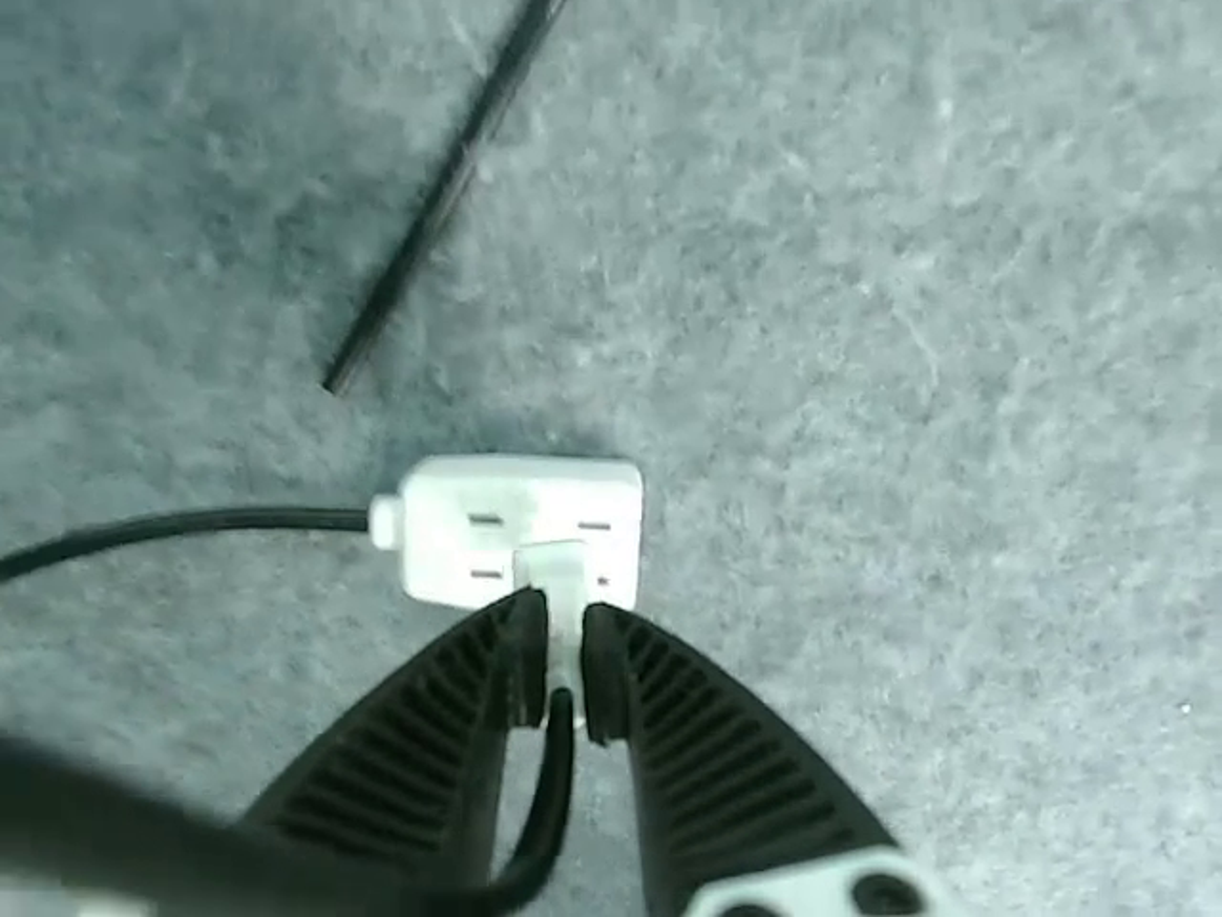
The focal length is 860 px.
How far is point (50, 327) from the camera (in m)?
0.18
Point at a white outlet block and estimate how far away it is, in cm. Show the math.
Position in the image: (461, 514)
Edges: (371, 532), (640, 532)
Size in the image = 640 - 371 = 269 px
Real size ≈ 5.6 cm
Depth = focal length * real size / size in the image = 860 * 5.6 / 269 = 17.9 cm
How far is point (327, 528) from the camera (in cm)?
19.0
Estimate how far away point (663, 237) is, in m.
0.17
